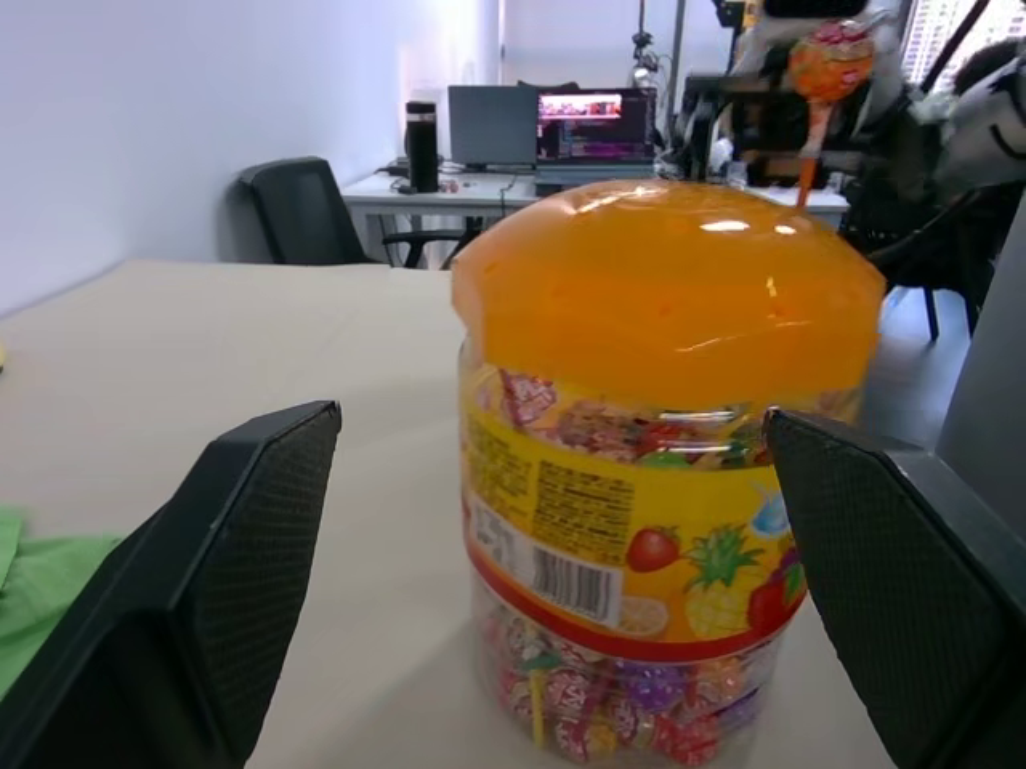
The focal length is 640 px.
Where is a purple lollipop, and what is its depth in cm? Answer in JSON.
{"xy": [653, 688], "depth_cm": 20.2}
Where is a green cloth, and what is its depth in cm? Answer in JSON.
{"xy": [44, 572], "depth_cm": 32.2}
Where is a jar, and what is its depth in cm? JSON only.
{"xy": [632, 516], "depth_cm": 16.9}
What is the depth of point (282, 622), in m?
0.08
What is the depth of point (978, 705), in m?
0.06
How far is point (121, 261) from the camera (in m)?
0.87
